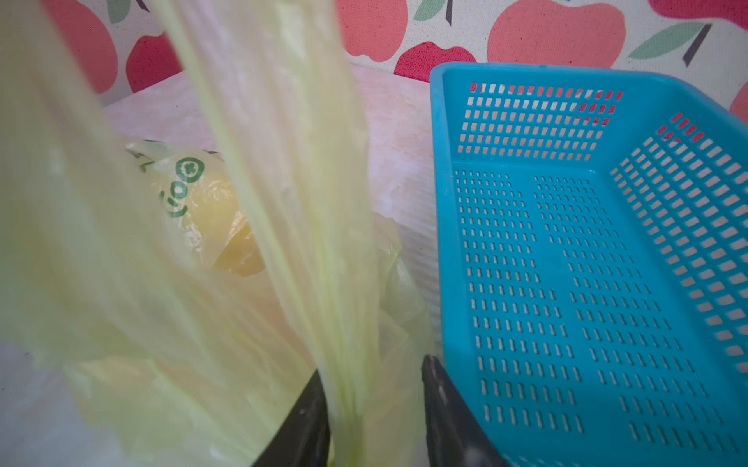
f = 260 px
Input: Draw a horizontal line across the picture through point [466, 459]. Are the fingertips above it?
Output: yes
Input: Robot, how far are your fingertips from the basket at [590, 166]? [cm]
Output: roughly 38.7 cm
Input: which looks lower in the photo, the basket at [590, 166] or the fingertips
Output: the fingertips
